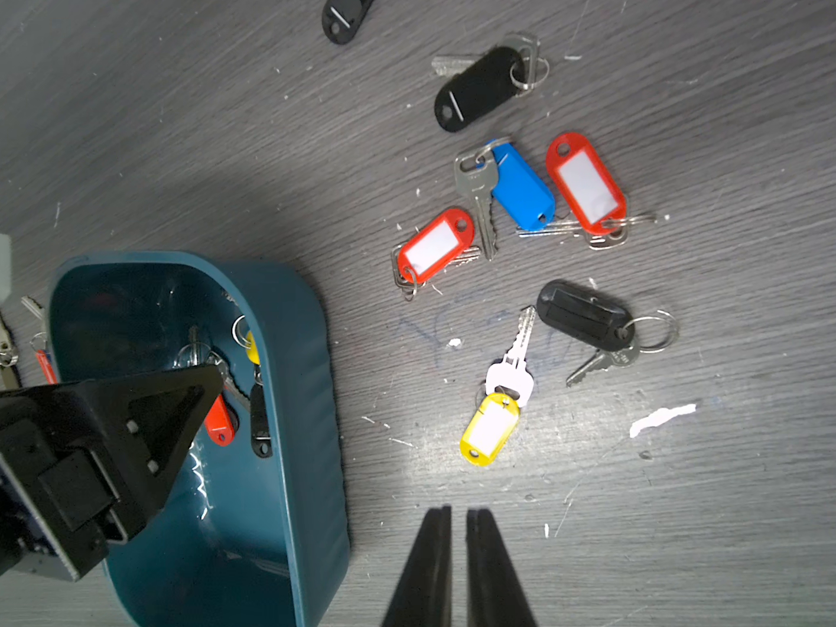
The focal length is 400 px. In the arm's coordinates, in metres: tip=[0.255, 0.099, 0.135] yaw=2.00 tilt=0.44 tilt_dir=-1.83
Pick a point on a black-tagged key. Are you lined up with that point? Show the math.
Black-tagged key: at (575, 311)
Going straight down, the gripper lands at: (554, 356)
Offset right in the picture ≈ 0.010 m
Offset up in the picture ≈ 0.025 m
Picture right, in the arm's axes = (cos(yaw), sin(yaw)) = (cos(2.00), sin(2.00)) = (-0.416, 0.909)
Picture up, in the arm's axes = (-sin(yaw), cos(yaw)) = (-0.909, -0.416)
Move = offset right * picture right + offset up * picture up = 0.010 * (-0.416, 0.909) + 0.025 * (-0.909, -0.416) = (-0.027, -0.001) m
New position = tip + move = (0.255, 0.099) + (-0.027, -0.001) = (0.228, 0.098) m
Distance to move = sqrt((-0.027)^2 + (-0.001)^2) = 0.027 m
Lined up (within 0.02 m)? 0.027 >= 0.02, so no
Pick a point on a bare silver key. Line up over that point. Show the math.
Bare silver key: at (508, 377)
Going straight down, the gripper lands at: (554, 356)
Offset right in the picture ≈ -0.025 m
Offset up in the picture ≈ -0.014 m
Picture right, in the arm's axes = (cos(yaw), sin(yaw)) = (cos(2.00), sin(2.00)) = (-0.416, 0.909)
Picture up, in the arm's axes = (-sin(yaw), cos(yaw)) = (-0.909, -0.416)
Move = offset right * picture right + offset up * picture up = -0.025 * (-0.416, 0.909) + (-0.014) * (-0.909, -0.416) = (0.023, -0.017) m
New position = tip + move = (0.255, 0.099) + (0.023, -0.017) = (0.278, 0.082) m
Distance to move = sqrt(0.023^2 + (-0.017)^2) = 0.029 m
Already lined up (within 0.02 m)? 0.029 >= 0.02, so no
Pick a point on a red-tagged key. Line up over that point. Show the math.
Red-tagged key: at (575, 168)
Going straight down, the gripper lands at: (554, 356)
Offset right in the picture ≈ 0.007 m
Offset up in the picture ≈ 0.090 m
Picture right, in the arm's axes = (cos(yaw), sin(yaw)) = (cos(2.00), sin(2.00)) = (-0.416, 0.909)
Picture up, in the arm's axes = (-sin(yaw), cos(yaw)) = (-0.909, -0.416)
Move = offset right * picture right + offset up * picture up = 0.007 * (-0.416, 0.909) + 0.090 * (-0.909, -0.416) = (-0.085, -0.031) m
New position = tip + move = (0.255, 0.099) + (-0.085, -0.031) = (0.170, 0.068) m
Distance to move = sqrt((-0.085)^2 + (-0.031)^2) = 0.090 m
Already lined up (within 0.02 m)? 0.090 >= 0.02, so no
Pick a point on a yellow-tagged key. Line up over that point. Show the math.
Yellow-tagged key: at (493, 424)
Going straight down, the gripper lands at: (554, 356)
Offset right in the picture ≈ -0.032 m
Offset up in the picture ≈ -0.039 m
Picture right, in the arm's axes = (cos(yaw), sin(yaw)) = (cos(2.00), sin(2.00)) = (-0.416, 0.909)
Picture up, in the arm's axes = (-sin(yaw), cos(yaw)) = (-0.909, -0.416)
Move = offset right * picture right + offset up * picture up = -0.032 * (-0.416, 0.909) + (-0.039) * (-0.909, -0.416) = (0.049, -0.013) m
New position = tip + move = (0.255, 0.099) + (0.049, -0.013) = (0.304, 0.086) m
Distance to move = sqrt(0.049^2 + (-0.013)^2) = 0.051 m
Already lined up (within 0.02 m)? 0.051 >= 0.02, so no
